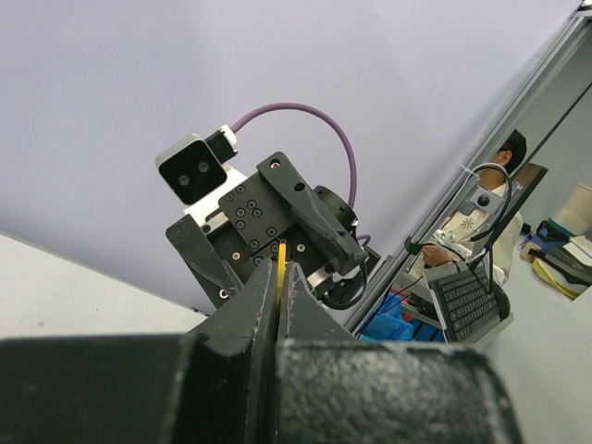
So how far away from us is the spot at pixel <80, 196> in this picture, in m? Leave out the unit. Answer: 0.819
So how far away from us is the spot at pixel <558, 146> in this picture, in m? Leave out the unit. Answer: 3.115
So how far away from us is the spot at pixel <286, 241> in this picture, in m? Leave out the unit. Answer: 0.246
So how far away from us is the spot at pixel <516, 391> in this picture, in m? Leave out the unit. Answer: 2.277
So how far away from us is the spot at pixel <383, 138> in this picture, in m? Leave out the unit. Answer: 0.737
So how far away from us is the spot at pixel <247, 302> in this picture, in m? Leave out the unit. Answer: 0.097
